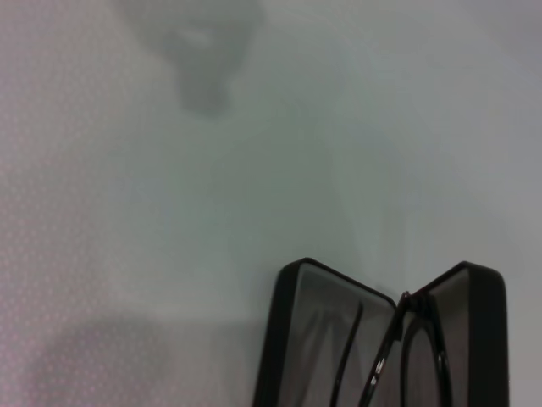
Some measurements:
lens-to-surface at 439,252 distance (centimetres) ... 32.1
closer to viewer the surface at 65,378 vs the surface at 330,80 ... surface at 65,378
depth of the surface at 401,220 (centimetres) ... 30.5
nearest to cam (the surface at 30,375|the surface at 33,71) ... surface at 30,375
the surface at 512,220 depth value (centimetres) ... 39.5
